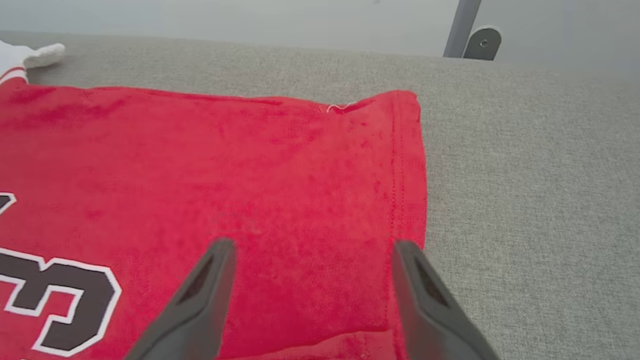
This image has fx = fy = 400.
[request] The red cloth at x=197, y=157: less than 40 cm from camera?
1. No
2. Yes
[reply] 2
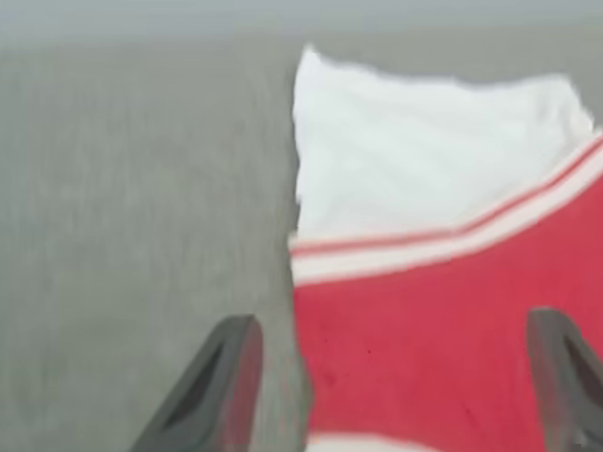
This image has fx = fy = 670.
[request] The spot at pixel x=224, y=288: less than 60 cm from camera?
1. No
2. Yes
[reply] 2
